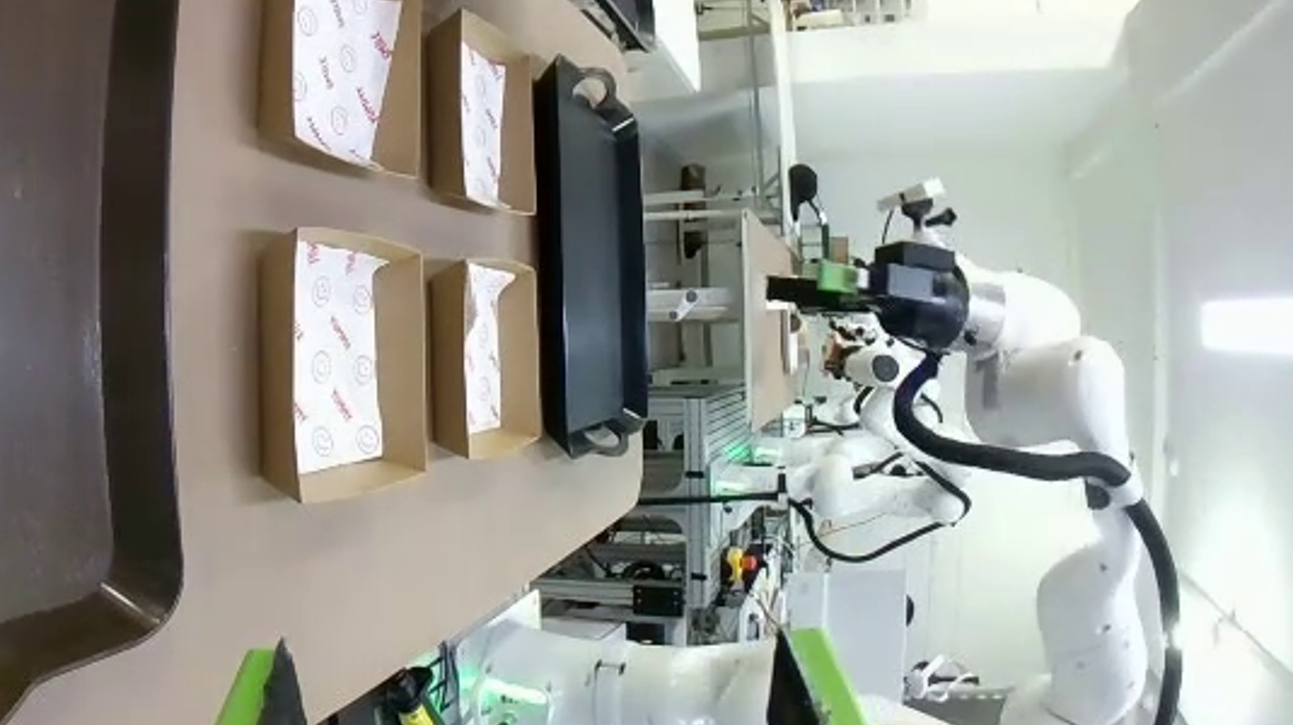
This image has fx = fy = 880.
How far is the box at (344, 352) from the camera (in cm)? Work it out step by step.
Real size ≈ 15.7 cm
Opposite edges: (344, 233), (344, 496)
Apparent size = 496 − 233 = 263 px
Depth = focal length × real size ÷ apparent size = 880 × 15.7 ÷ 263 = 52.5 cm
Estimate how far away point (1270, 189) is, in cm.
221.5
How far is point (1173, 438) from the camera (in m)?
3.040
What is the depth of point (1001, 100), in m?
3.914
